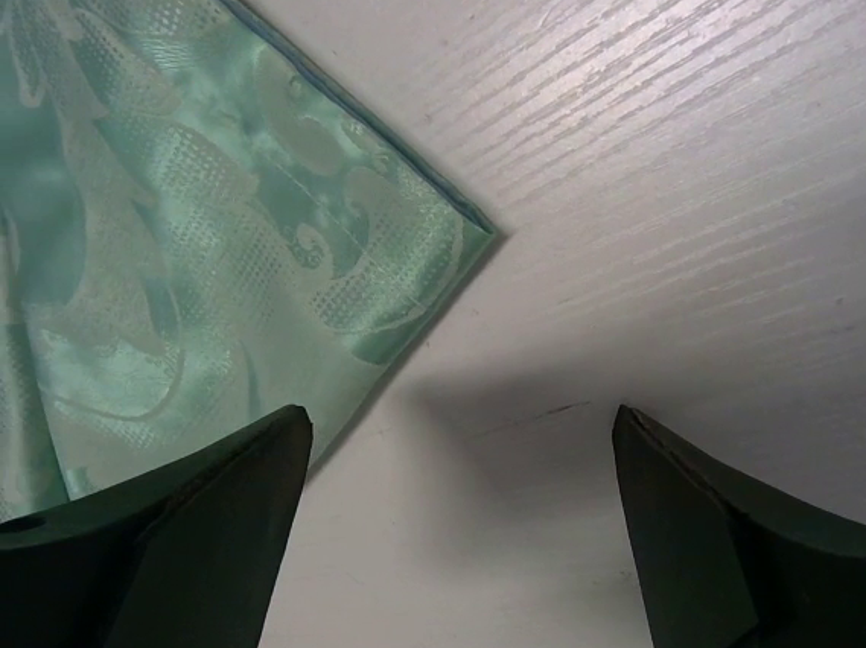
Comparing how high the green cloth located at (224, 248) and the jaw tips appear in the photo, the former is higher.
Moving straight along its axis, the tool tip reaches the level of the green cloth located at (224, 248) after 6.1cm.
